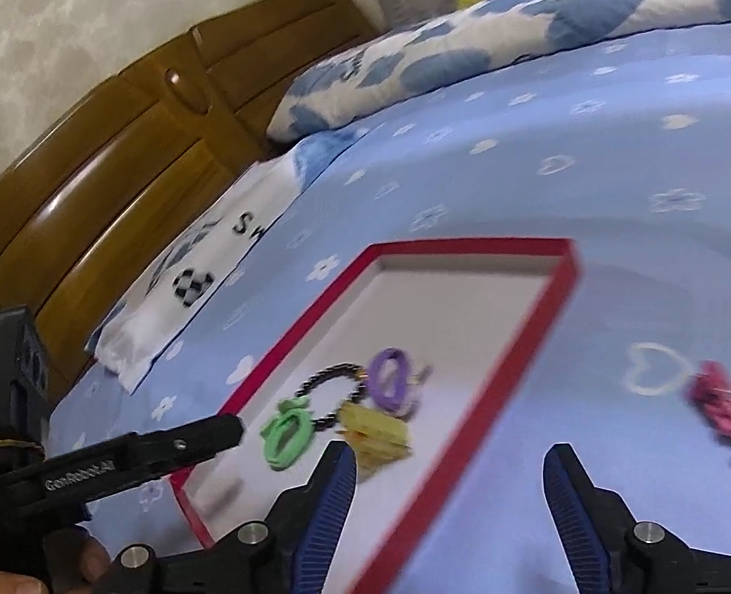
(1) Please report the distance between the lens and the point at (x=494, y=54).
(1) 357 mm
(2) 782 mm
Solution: (2) 782 mm
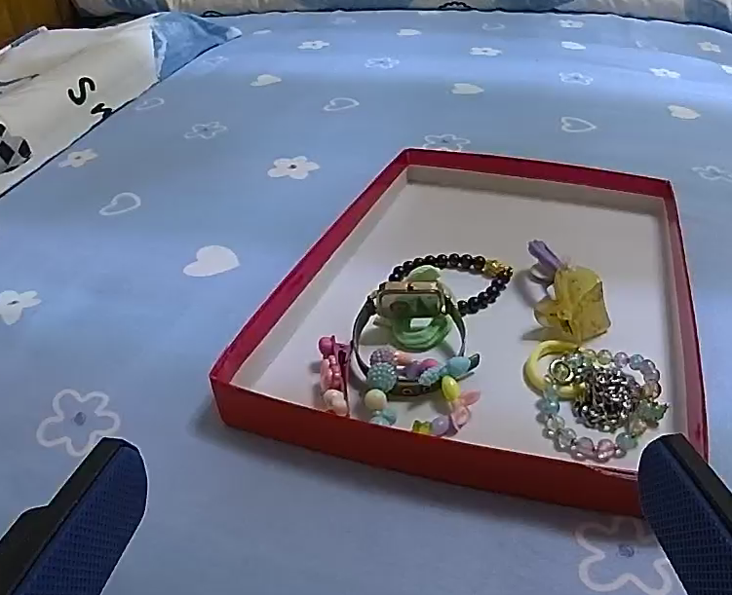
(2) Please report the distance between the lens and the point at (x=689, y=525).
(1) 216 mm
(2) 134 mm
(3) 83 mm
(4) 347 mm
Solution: (3) 83 mm
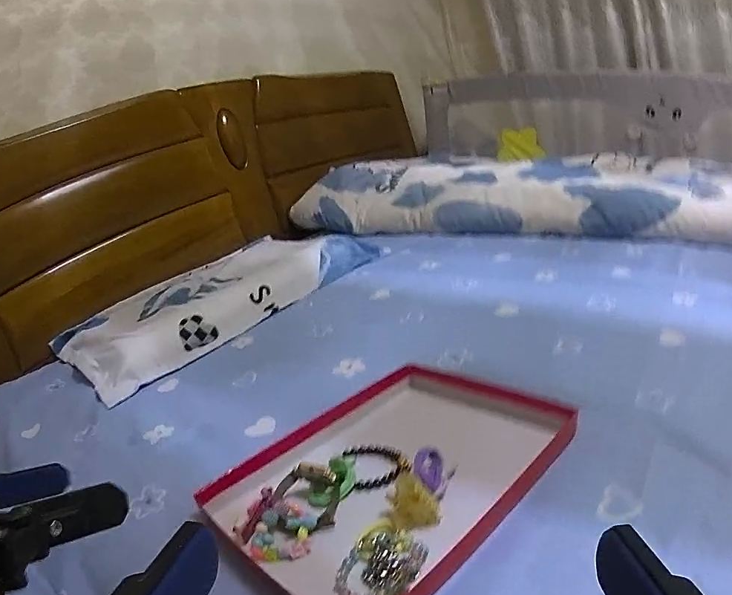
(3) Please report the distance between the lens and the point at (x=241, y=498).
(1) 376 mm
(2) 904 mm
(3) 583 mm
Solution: (1) 376 mm
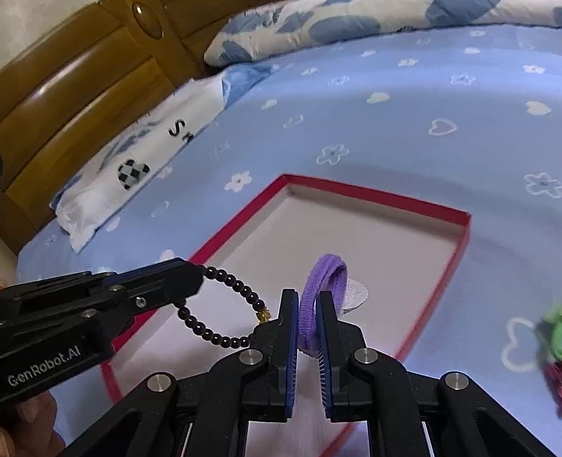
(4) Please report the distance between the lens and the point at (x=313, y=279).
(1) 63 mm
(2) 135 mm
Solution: (2) 135 mm
